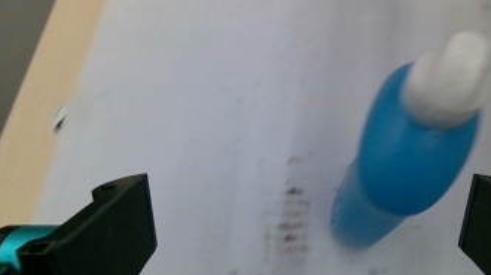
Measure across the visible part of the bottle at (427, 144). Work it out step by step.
Real size ~ 4.7 cm
Edge pixels: (368, 121), (464, 160)
Size in pixels = sqrt((464 - 368)**2 + (160 - 121)**2) = 104 px
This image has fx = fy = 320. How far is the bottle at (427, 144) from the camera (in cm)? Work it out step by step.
Distance from the camera = focal length * real size / size in pixels = 320 * 4.7 / 104 = 14.5 cm
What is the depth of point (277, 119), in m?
0.343
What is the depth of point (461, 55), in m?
0.124
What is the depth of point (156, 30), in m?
0.396
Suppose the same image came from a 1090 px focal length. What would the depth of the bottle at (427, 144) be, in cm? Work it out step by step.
Distance from the camera = focal length * real size / size in pixels = 1090 * 4.7 / 104 = 49.3 cm
